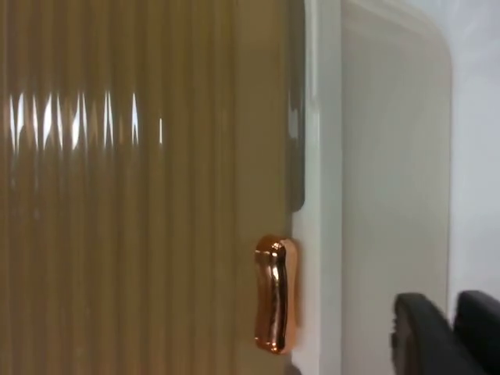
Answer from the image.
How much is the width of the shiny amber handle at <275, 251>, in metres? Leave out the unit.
0.014
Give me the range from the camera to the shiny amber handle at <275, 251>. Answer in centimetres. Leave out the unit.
18.1
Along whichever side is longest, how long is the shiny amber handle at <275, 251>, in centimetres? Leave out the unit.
4.6
